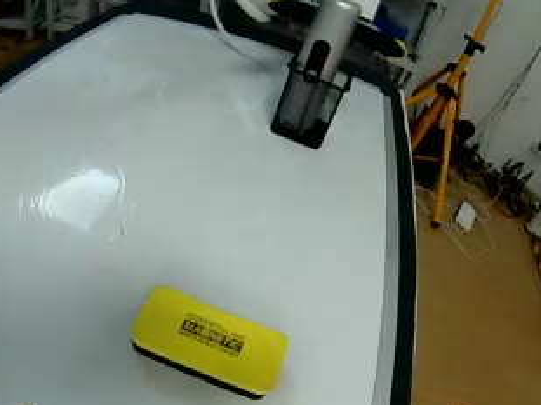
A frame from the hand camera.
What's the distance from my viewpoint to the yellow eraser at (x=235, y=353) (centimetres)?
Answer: 25.5 centimetres
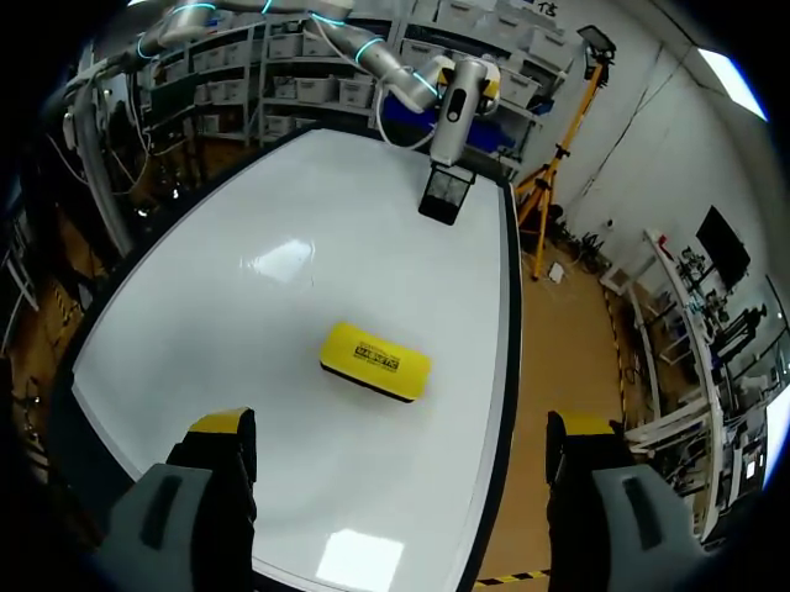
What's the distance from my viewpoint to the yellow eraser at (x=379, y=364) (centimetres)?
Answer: 25.6 centimetres
